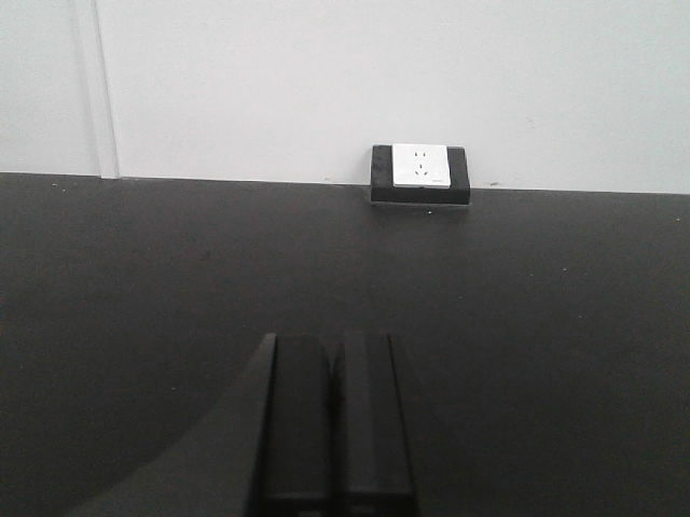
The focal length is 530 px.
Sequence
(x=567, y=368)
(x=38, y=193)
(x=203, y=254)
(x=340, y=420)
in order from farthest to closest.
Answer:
(x=38, y=193), (x=203, y=254), (x=567, y=368), (x=340, y=420)

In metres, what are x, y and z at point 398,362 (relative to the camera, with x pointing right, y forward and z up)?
(0.013, 0.104, -0.025)

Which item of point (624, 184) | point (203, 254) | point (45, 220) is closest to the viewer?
point (203, 254)

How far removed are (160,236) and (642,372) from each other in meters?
0.524

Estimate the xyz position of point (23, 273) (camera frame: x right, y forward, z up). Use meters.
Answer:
(-0.322, 0.553, -0.039)

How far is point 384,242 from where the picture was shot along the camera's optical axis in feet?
2.143

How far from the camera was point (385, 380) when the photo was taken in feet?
0.319

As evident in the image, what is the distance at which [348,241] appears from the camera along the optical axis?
2.144 feet

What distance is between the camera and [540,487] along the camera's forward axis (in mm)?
316

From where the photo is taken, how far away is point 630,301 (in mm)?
534

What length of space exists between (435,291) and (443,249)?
0.111m

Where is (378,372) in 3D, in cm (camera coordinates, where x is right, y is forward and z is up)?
(0.8, 10.0, -2.6)

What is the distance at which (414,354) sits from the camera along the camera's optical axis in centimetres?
43.7

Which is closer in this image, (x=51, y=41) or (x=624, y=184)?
(x=51, y=41)

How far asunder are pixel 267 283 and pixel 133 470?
9.76 inches

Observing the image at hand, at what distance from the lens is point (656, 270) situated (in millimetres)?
599

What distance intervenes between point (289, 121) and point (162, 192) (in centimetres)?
22.8

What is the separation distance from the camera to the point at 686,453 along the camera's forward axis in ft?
1.125

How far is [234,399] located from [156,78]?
0.830 meters

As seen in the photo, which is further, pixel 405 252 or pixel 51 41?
pixel 51 41

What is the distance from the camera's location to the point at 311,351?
4.28 inches

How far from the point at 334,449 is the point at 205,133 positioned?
2.725ft

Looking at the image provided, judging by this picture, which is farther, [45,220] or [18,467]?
[45,220]
